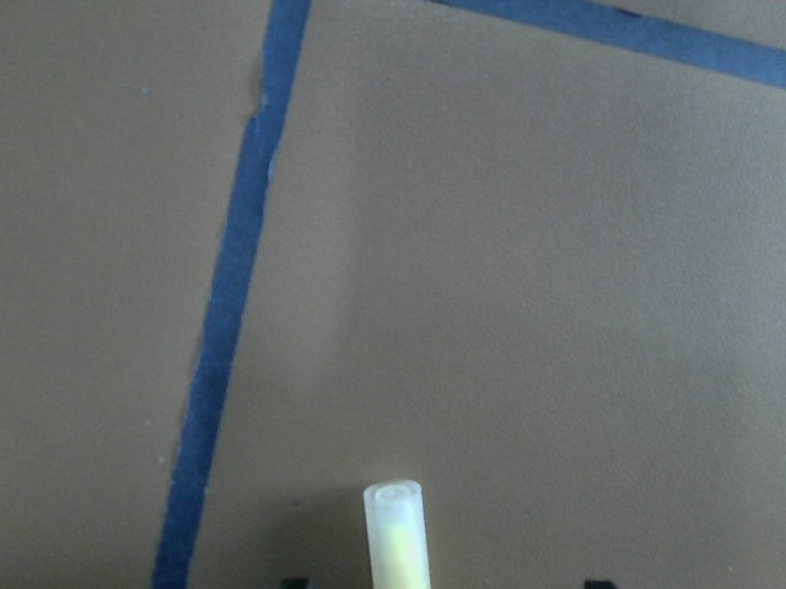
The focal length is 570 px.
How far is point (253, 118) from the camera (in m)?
0.153
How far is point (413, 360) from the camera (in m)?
0.159
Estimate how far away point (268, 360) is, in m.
0.157
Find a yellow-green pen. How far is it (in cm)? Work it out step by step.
Location: (393, 534)
Opposite edges: (368, 538), (425, 533)
Span in the image = sqrt((425 - 368)^2 + (538 - 533)^2) = 57 px
True span ≈ 1.6 cm
Depth = focal length * true span / span in the image = 570 * 1.6 / 57 = 16.0 cm
